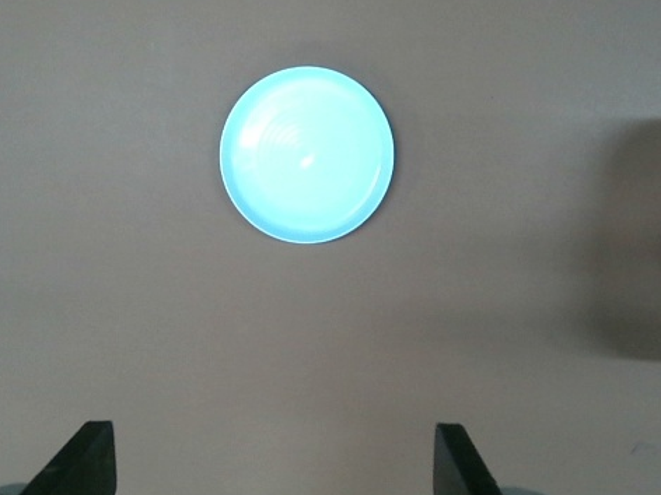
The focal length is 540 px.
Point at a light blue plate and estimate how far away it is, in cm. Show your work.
Position in the image: (305, 144)
Edge pixels: (306, 67), (306, 242)
Span in the image = 242 - 67 = 175 px
Actual span: about 18.4 cm
Distance from the camera = focal length * actual span / span in the image = 540 * 18.4 / 175 = 56.8 cm
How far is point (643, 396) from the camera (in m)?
0.593
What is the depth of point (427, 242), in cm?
59.3
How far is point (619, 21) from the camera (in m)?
0.545
